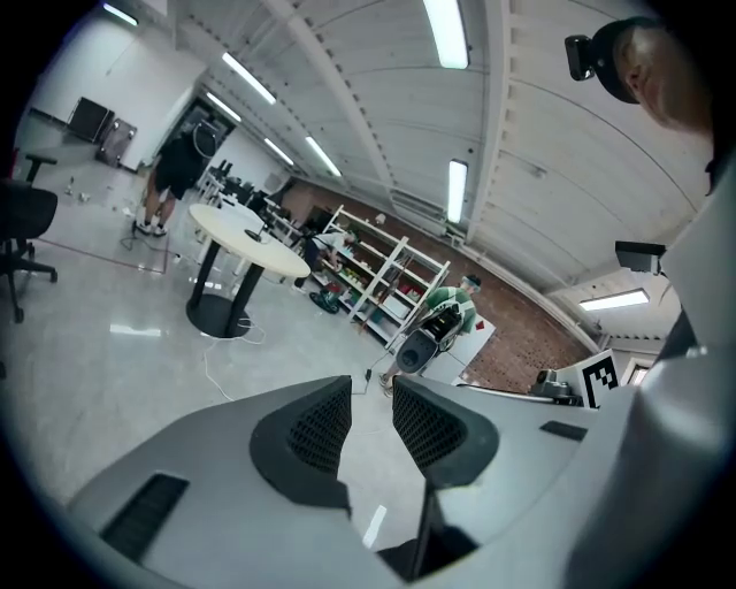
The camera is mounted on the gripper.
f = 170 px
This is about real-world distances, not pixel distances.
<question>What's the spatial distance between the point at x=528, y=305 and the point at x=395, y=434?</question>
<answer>~3.52 m.</answer>
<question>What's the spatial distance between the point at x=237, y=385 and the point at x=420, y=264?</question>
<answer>~3.72 m.</answer>
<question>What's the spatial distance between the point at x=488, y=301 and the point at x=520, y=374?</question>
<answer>~1.67 m.</answer>
